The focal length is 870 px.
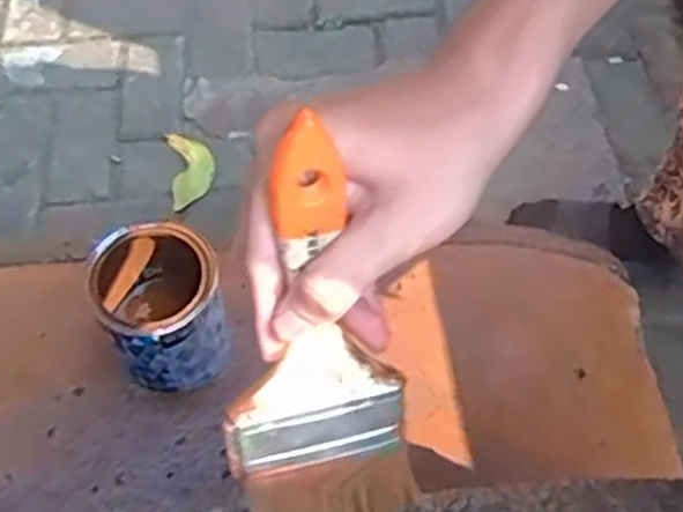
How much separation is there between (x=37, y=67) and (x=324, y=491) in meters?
1.254

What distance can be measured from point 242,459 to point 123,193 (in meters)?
1.031

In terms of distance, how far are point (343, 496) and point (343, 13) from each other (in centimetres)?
125.9

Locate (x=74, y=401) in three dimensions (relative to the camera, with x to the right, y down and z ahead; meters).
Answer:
(-0.237, 0.129, 0.773)

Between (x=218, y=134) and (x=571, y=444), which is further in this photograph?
(x=218, y=134)

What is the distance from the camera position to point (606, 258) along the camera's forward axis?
873mm

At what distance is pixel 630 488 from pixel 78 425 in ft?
1.656

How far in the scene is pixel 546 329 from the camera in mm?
833

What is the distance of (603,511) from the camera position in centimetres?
41.1

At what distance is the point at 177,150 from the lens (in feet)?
4.479

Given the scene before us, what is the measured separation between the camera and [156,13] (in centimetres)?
151.4

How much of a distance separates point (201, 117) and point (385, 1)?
405 millimetres

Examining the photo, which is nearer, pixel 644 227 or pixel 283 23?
pixel 644 227

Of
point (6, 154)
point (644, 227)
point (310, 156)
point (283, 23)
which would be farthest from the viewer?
point (283, 23)

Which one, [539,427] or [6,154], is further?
[6,154]

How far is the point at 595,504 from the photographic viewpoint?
0.413 metres

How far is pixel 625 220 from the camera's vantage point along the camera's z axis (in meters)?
1.174

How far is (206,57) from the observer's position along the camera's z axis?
4.756 ft

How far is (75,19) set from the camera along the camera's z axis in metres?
1.501

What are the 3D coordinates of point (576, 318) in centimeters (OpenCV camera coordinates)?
(22.5, 6.0, 83.6)

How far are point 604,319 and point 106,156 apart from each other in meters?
0.839

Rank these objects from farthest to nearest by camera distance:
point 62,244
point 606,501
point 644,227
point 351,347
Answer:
point 644,227
point 62,244
point 606,501
point 351,347

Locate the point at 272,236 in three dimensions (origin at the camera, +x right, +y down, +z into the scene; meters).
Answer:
(-0.025, -0.007, 0.308)
